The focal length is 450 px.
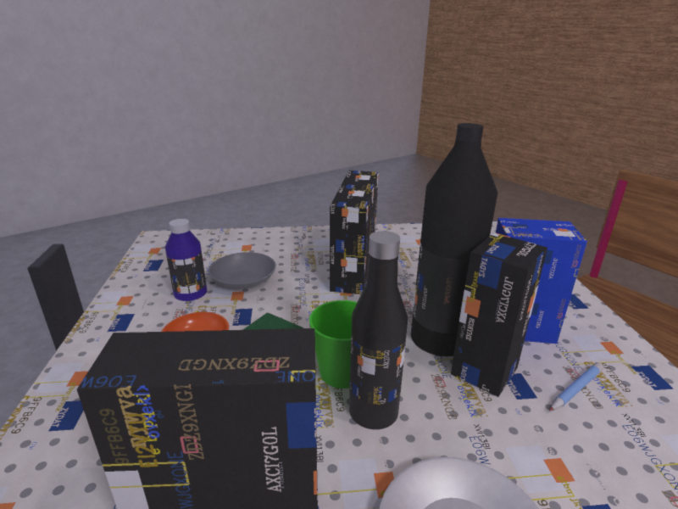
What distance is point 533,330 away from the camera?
0.653 meters

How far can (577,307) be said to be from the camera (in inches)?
29.39

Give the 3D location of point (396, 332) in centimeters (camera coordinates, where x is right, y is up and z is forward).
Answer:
(5.9, -8.0, 45.8)

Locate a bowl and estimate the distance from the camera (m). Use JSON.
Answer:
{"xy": [242, 270], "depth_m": 0.837}

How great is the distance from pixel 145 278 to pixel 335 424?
480 mm

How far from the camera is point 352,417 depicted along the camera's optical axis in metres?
0.530

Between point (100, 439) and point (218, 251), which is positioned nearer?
point (100, 439)

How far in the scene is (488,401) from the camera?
55.7 cm

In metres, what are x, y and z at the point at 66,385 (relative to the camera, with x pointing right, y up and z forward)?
(-0.349, -0.168, 0.573)

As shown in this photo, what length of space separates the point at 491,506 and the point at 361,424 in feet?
0.513

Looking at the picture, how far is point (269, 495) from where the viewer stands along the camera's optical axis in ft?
1.168

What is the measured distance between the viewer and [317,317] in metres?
0.582

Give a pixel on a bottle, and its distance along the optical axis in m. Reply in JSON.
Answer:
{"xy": [451, 239], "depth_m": 0.551}

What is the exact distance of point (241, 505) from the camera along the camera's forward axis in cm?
36.0

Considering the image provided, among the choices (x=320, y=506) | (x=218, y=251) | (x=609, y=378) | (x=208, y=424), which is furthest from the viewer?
(x=218, y=251)

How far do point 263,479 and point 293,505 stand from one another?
3.9 centimetres

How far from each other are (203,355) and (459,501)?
29.4 cm

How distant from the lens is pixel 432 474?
0.449 m

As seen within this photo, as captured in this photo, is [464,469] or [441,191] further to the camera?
[441,191]

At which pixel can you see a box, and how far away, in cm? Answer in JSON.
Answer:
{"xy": [206, 418], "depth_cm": 31.5}
